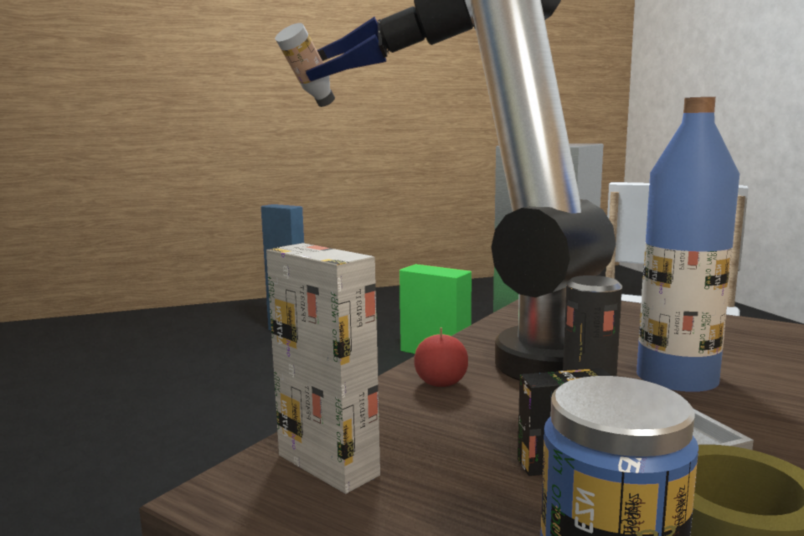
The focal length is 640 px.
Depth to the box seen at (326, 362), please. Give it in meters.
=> 0.504
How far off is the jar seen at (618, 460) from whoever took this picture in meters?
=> 0.316
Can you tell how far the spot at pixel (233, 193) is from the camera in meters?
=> 3.887
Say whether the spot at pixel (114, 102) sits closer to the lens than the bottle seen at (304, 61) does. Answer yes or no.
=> no
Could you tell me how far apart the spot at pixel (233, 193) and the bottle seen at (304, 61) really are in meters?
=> 3.065
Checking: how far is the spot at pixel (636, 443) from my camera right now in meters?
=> 0.312
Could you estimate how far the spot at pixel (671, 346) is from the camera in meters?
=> 0.697
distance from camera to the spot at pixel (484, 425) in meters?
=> 0.629
